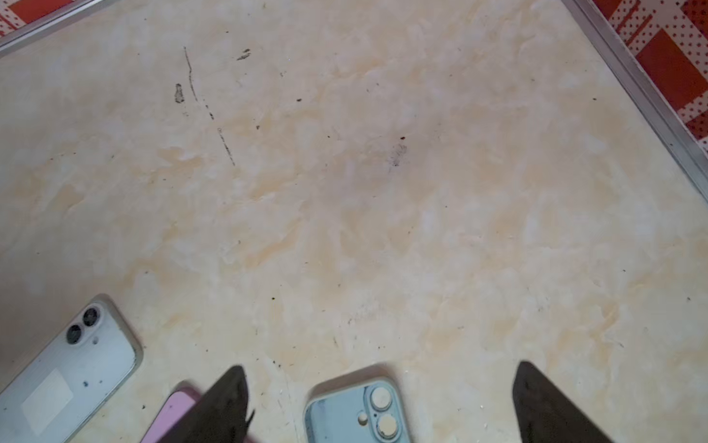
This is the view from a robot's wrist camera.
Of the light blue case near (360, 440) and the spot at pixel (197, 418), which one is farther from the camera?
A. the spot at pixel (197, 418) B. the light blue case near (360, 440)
B
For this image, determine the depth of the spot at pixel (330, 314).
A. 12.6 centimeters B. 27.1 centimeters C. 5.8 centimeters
B
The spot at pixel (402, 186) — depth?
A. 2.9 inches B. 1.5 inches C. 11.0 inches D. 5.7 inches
C
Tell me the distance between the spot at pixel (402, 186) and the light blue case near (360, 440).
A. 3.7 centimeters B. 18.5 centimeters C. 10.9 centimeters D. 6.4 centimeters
B
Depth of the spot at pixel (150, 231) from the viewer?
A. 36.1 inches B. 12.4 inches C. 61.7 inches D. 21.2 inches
B
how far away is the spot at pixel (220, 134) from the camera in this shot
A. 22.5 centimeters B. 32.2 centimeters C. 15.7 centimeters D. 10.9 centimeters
B
